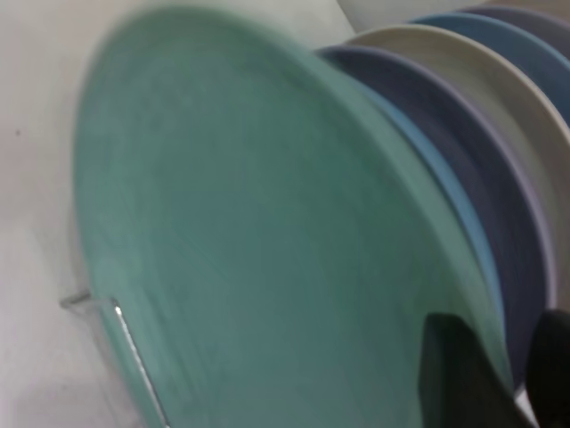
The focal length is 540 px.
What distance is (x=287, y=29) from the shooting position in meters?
0.433

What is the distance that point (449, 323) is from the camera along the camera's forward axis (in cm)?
11.7

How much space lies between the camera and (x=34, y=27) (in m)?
0.343

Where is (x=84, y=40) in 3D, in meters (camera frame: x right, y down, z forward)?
(-0.127, -0.116, 0.356)

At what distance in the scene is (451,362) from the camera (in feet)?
0.333

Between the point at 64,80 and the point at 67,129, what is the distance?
33mm

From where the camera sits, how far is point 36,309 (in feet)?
0.996

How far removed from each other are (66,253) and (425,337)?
25.0cm

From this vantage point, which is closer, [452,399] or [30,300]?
[452,399]

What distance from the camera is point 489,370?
9.8 centimetres

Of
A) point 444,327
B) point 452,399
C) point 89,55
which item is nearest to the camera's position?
point 452,399

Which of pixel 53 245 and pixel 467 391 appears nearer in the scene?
pixel 467 391

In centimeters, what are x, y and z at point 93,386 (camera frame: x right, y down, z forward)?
(-10.4, 9.4, 30.7)

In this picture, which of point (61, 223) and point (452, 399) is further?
point (61, 223)

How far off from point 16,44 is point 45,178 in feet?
0.287

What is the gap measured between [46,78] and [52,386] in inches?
7.26

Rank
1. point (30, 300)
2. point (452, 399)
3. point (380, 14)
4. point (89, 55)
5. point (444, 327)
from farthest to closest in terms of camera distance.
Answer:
point (380, 14) > point (89, 55) > point (30, 300) > point (444, 327) > point (452, 399)

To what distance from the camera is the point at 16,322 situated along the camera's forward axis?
297 mm

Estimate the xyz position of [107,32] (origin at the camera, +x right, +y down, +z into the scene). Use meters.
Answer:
(-0.115, -0.124, 0.365)

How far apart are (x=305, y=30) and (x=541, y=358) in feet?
1.219

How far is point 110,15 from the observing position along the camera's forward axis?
14.53 inches

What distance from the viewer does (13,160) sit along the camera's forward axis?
31.8 cm

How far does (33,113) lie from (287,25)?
0.208 metres
